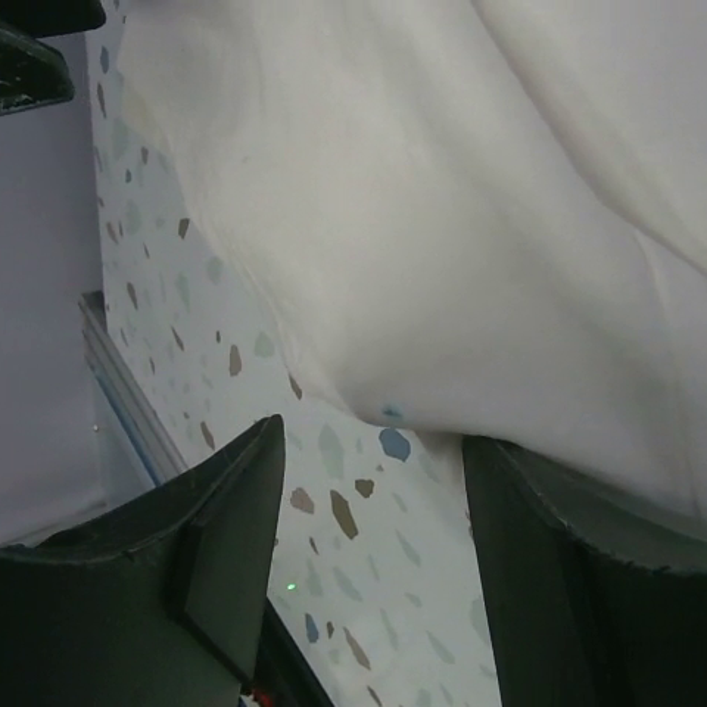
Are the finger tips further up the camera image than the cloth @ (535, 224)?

no

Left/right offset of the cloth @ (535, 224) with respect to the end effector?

3.4 cm right

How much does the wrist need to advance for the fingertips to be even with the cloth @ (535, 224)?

1.8 cm

